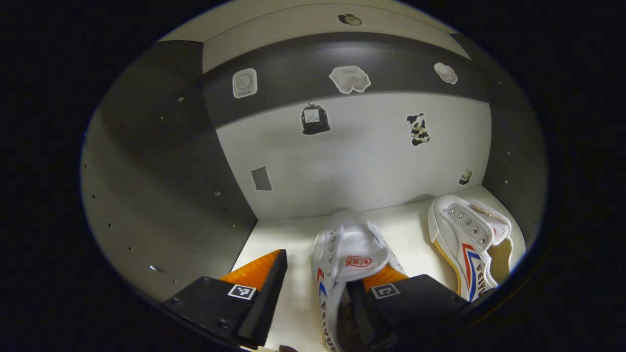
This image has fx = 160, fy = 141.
[request] Estimate depth: the point at (x=429, y=220). In millimeters, please. Reply in plain English.
[reply] Depth: 173 mm.
[request] What's the z-distance of the point at (x=364, y=177) from the camera, in millimeters? Reply in plain English.
[reply] That's 217 mm.
[request] What distance separates the point at (x=355, y=207) from the camera, in millimeters? Reply in plain English.
[reply] Roughly 247 mm.
[request] Looking at this photo, what's the depth of the point at (x=194, y=209), in millimeters? Reply in plain English.
[reply] Maybe 141 mm.
